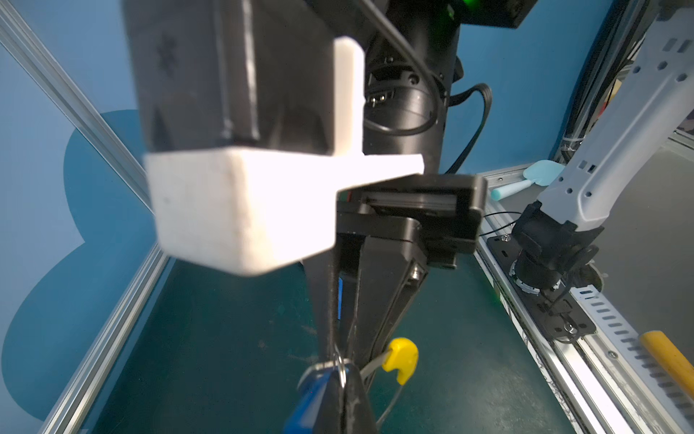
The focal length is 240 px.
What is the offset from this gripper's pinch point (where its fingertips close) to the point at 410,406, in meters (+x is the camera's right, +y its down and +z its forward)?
(0.099, 0.166, 0.249)

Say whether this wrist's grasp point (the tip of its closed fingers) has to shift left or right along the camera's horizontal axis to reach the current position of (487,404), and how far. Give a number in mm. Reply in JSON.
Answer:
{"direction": "right", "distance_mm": 199}

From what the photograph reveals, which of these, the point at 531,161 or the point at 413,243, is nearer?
the point at 413,243

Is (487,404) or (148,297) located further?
(148,297)

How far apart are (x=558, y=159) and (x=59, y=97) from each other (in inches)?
41.37

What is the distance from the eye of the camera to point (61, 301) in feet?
1.286

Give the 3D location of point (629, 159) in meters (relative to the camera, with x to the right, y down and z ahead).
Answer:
(0.294, -0.079, 0.250)

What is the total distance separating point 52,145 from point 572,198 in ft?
2.555

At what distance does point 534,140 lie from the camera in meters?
0.587

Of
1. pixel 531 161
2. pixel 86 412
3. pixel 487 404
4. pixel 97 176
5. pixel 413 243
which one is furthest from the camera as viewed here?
pixel 531 161

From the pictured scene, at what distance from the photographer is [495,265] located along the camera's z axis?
18.03 inches

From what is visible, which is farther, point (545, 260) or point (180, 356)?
point (180, 356)

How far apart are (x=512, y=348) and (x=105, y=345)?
660 mm

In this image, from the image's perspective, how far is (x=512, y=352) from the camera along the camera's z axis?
36.5 centimetres

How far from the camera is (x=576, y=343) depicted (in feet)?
1.177

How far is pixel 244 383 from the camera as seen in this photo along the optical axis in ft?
1.330

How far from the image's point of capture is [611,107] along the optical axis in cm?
25.1

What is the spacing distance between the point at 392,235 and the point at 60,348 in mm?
561

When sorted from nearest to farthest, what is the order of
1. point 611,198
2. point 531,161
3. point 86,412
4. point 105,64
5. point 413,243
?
point 413,243, point 611,198, point 86,412, point 105,64, point 531,161

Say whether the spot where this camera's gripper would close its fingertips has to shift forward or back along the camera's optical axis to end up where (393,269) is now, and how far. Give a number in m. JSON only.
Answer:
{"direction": "forward", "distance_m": 0.018}

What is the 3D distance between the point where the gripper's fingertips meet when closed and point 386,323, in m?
0.035

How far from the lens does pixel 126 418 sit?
1.319 ft

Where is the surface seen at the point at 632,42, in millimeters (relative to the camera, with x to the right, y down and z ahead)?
(525, -339, 446)

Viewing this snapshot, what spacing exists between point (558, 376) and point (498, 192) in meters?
0.361

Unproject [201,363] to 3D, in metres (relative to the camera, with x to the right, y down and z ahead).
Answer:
(-0.253, 0.204, 0.440)

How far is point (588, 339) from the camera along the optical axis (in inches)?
14.13

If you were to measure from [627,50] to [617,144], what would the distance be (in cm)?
39.7
